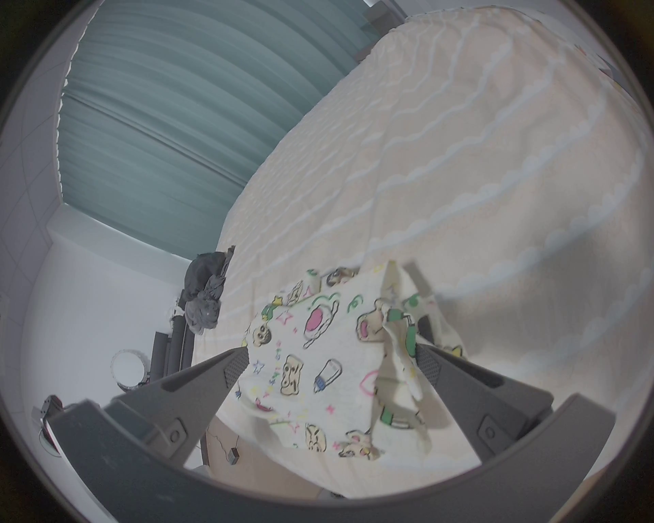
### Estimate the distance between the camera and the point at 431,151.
around 19.0 cm

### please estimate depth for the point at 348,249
around 24.4 cm

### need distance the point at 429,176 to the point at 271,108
around 142.8 cm

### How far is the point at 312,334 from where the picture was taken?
around 18.4 cm

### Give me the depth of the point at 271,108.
around 101.7 cm

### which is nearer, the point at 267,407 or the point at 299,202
the point at 267,407

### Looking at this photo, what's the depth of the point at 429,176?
around 18.3 cm

